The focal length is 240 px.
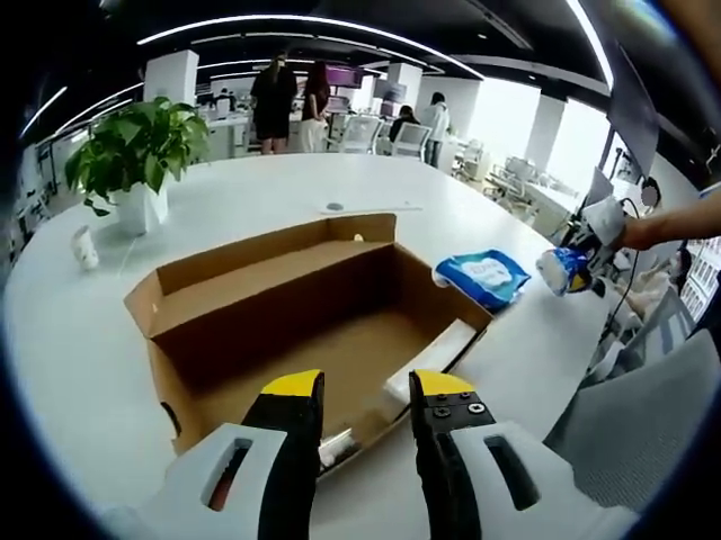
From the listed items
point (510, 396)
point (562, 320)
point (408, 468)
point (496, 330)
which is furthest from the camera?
point (562, 320)

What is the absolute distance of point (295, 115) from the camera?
8.104 ft

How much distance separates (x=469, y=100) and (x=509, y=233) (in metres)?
5.603

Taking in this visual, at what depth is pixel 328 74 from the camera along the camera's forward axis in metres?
2.327

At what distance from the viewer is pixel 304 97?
7.265 ft

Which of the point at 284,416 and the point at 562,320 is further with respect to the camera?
the point at 562,320

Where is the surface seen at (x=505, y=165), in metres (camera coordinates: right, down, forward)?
(2.370, -1.780, 3.388)

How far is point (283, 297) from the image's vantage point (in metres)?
0.222

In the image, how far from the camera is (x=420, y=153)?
2.981 m

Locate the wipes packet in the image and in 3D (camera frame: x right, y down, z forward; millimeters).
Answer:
[484,275], at (193, 12, 365)

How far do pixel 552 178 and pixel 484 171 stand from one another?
141.3 cm

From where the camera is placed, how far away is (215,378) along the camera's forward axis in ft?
0.644

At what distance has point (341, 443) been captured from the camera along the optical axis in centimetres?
16.4

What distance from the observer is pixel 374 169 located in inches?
34.53

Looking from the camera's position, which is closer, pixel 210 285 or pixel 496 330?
pixel 210 285

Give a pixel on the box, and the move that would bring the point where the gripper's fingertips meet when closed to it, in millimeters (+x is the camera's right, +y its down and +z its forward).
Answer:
(305, 311), offset (-67, -3, 129)

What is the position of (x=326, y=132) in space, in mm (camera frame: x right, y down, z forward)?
(-564, -1776, 2719)

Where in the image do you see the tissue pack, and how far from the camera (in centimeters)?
(564, 270), 31.6 centimeters

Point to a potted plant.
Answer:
(135, 153)

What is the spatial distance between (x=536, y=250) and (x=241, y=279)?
73.9cm

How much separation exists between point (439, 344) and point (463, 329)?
3.8 centimetres
